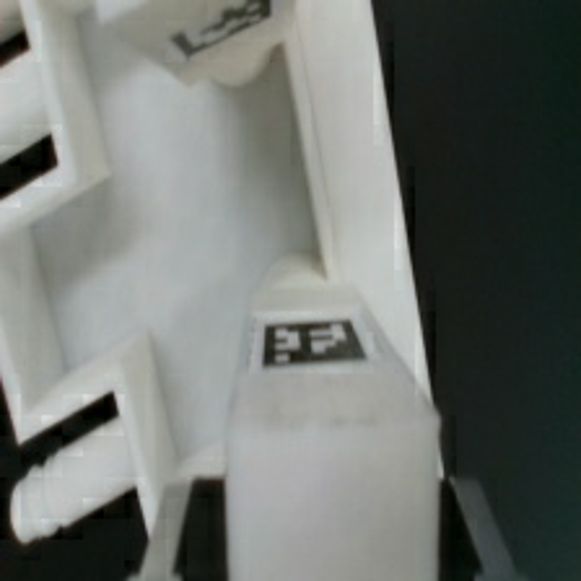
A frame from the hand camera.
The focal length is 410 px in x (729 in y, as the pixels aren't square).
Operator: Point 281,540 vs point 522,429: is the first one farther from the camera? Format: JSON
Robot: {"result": false}
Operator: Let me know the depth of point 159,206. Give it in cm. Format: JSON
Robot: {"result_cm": 14.5}
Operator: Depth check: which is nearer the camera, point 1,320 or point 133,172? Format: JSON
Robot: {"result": "point 1,320"}
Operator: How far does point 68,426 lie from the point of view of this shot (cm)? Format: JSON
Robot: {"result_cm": 15.2}
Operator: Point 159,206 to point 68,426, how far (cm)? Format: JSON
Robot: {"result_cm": 5.8}
